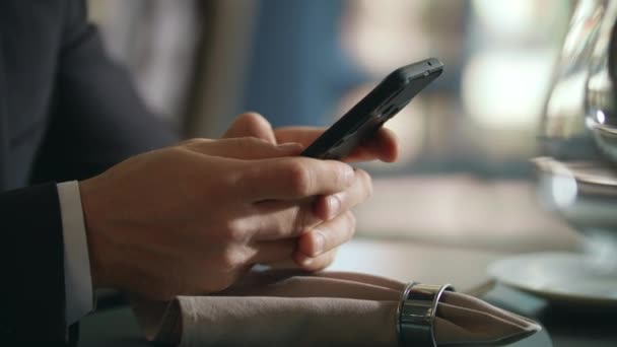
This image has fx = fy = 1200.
Input: length the white shirt cuff at x=75, y=254 please
A. 14.2 cm
B. 8.2 cm
C. 4.8 cm
Output: B. 8.2 cm
Input: Distance, the black smartphone at x=374, y=110 to the white shirt cuff at x=75, y=254?
A. 19.9 cm
B. 33.8 cm
Output: A. 19.9 cm
Input: Need depth of the white shirt cuff at x=75, y=254 from the camera.
A. 72.0 cm
B. 116.2 cm
Output: A. 72.0 cm
Input: Quick one: depth of the black smartphone at x=374, y=110?
A. 68.6 cm
B. 140.6 cm
C. 16.3 cm
D. 33.5 cm
Output: A. 68.6 cm
